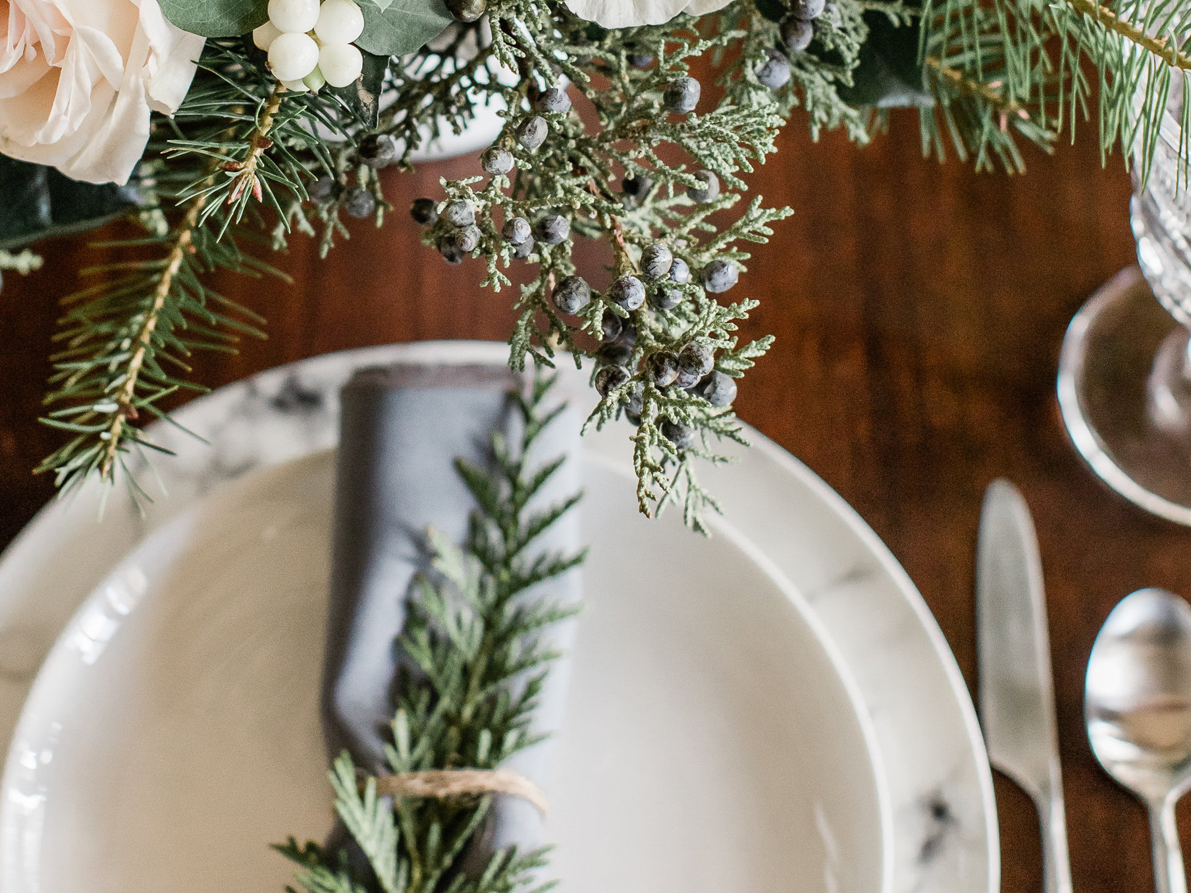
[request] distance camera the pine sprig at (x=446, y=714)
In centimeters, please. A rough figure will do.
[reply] Approximately 51 cm.
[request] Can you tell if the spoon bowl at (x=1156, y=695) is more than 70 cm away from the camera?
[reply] No
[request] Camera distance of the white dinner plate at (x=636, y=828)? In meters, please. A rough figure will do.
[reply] Depth: 0.51 m.
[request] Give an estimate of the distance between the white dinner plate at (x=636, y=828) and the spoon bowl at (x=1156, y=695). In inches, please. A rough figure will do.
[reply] roughly 5 in
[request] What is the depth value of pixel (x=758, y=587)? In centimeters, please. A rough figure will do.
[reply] Roughly 52 cm.
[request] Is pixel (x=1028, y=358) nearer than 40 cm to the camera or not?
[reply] No
